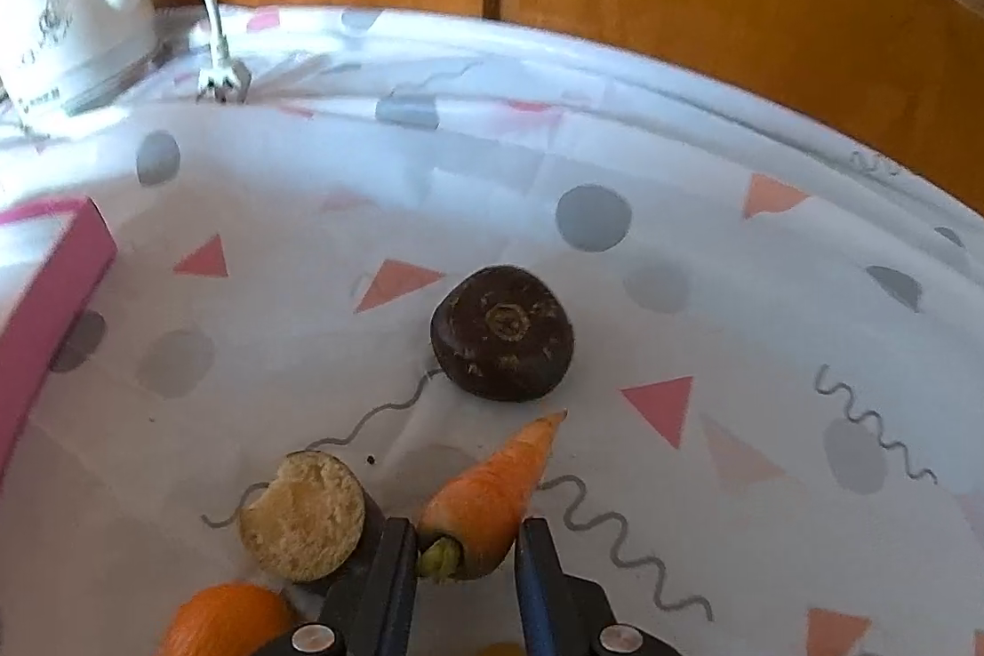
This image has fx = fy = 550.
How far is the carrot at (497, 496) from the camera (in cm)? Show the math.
True size ≈ 1.9 cm
Opposite edges: (454, 478), (527, 509)
Size in the image = sqrt((527 - 454)^2 + (509 - 478)^2) = 79 px
Depth = focal length * true size / size in the image = 550 * 1.9 / 79 = 13.2 cm
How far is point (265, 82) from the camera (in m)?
0.31
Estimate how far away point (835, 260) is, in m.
0.18
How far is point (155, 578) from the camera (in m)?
0.13
